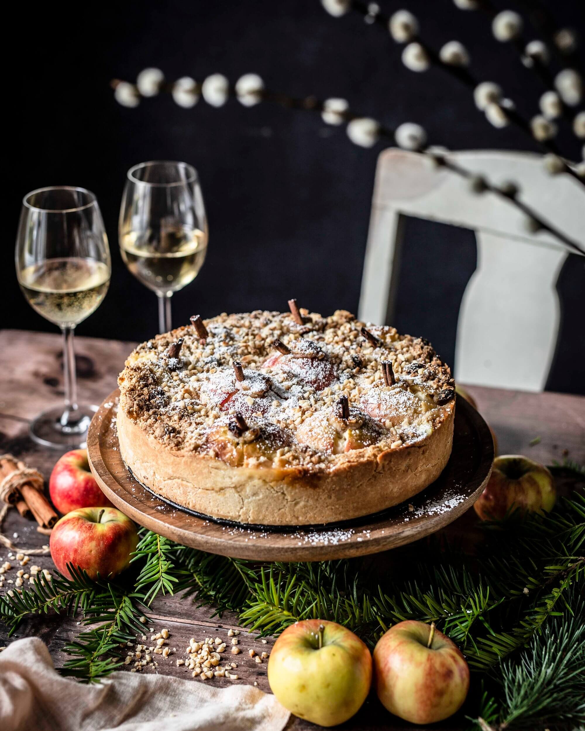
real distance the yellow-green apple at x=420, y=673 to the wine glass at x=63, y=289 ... 48.9 centimeters.
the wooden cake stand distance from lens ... 84.7 centimeters.
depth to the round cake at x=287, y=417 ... 90.3 centimeters.
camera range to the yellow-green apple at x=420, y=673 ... 80.3 centimeters.
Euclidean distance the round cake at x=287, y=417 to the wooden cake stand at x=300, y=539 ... 10.1 centimeters.
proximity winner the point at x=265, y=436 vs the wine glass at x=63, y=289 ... The point at x=265, y=436.
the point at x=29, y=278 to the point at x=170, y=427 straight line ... 27.6 centimeters.
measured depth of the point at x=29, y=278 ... 107.9 centimeters.
